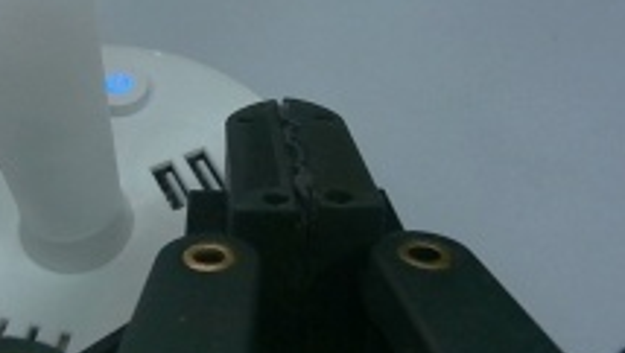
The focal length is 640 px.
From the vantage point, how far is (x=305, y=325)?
3.12 inches

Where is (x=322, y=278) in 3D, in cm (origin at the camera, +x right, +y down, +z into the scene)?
(0.1, 1.2, 7.8)

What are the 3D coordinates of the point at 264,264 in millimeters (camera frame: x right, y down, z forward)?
(-6, 11, 77)

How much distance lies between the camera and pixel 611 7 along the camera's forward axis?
0.255 meters

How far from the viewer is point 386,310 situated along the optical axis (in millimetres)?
70

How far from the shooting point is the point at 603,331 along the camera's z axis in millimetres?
175

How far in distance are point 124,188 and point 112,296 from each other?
0.026m

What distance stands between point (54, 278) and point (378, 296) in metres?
0.081

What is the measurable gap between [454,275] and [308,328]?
1.9 centimetres

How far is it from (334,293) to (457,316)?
0.059 ft

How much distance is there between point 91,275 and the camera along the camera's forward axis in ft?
0.420

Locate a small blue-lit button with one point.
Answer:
[121,86]

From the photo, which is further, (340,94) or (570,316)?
(340,94)

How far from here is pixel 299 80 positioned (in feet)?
0.689

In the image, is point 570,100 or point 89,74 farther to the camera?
point 570,100

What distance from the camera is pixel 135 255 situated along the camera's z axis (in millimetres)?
133

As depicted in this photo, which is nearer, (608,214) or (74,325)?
(74,325)

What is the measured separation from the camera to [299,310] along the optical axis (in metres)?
0.079
